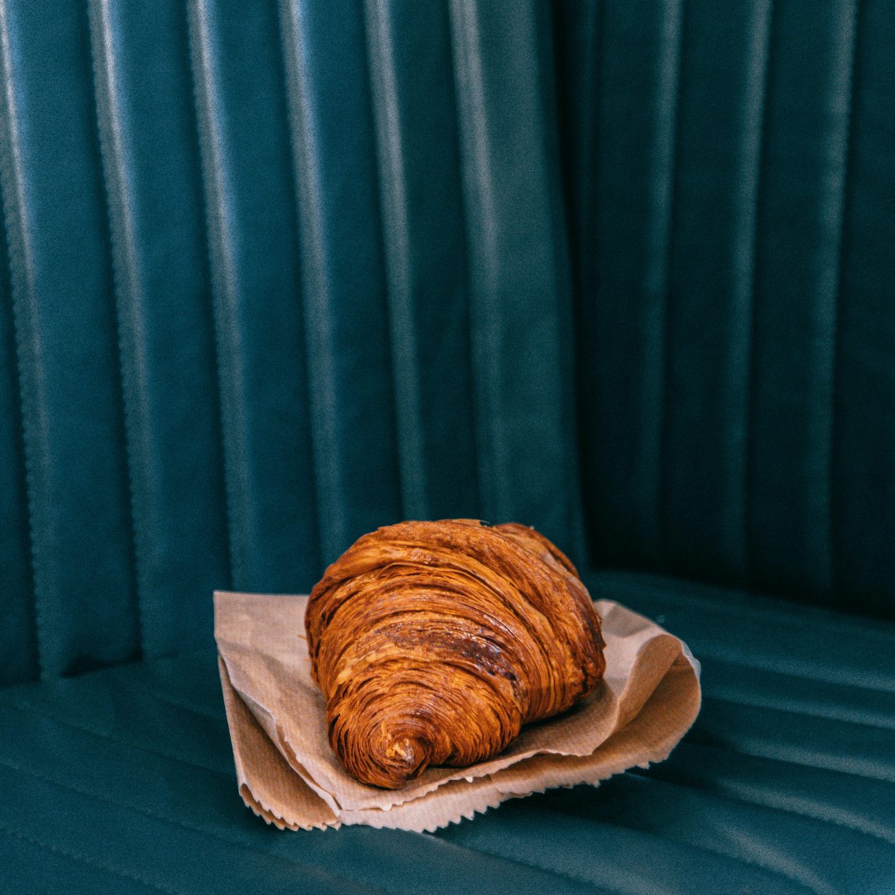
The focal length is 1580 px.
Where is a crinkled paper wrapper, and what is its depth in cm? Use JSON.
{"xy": [440, 793], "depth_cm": 59.9}
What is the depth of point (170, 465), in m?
0.80
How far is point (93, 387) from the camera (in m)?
0.77
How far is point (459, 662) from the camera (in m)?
0.61
